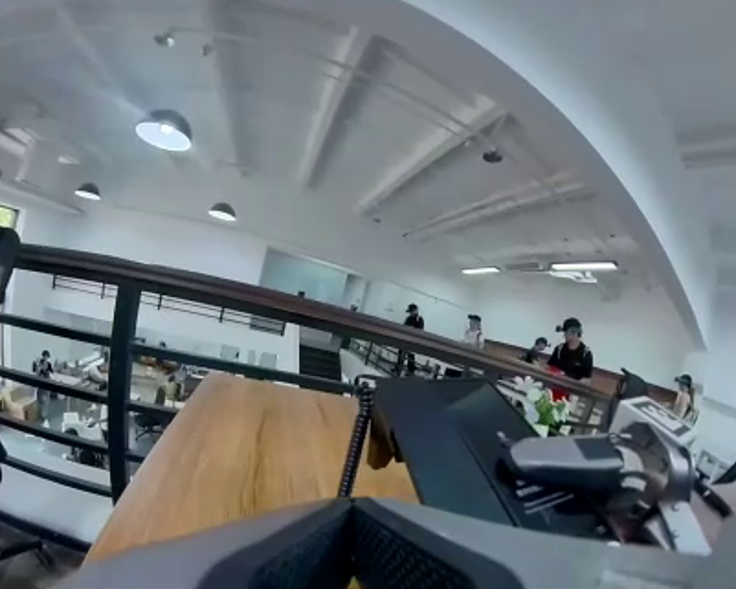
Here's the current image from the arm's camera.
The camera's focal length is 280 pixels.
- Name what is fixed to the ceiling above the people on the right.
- long, bright light fixtures
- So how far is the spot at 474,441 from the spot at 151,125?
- 3.12 m.
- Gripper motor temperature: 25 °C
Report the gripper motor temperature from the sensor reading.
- The gripper motor temperature is 25 °C.
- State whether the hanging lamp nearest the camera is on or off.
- switched on
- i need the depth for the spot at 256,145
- 4.67 m.
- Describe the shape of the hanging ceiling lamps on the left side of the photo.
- The hanging lamps are dome-shaped.
